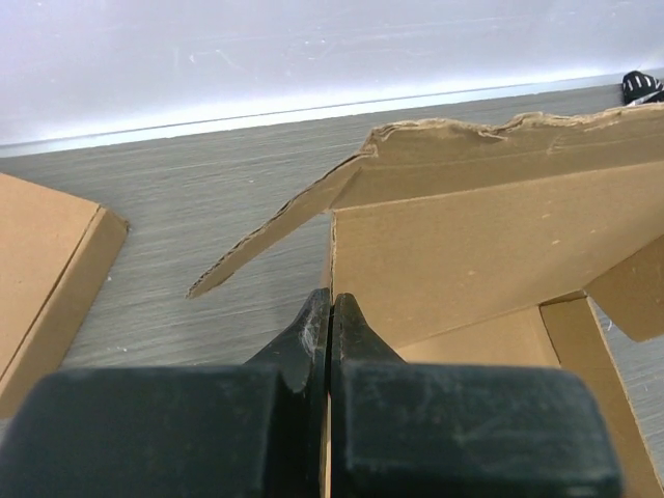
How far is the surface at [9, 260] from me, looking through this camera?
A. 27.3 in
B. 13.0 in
B. 13.0 in
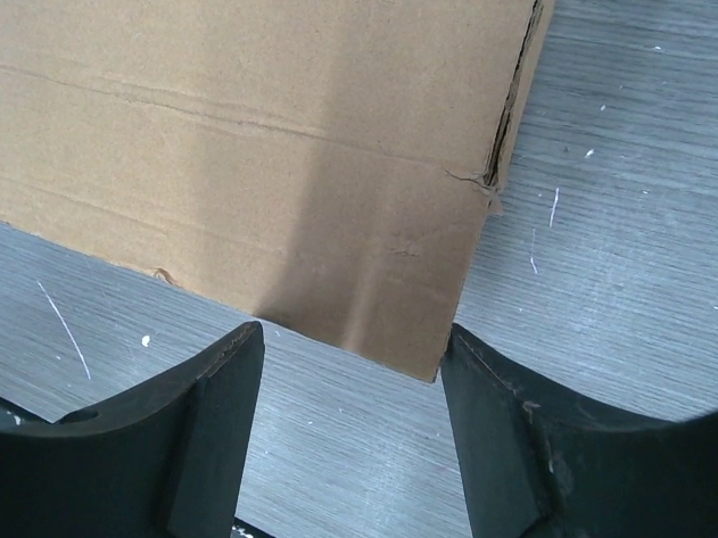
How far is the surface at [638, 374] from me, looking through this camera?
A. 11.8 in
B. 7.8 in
B. 7.8 in
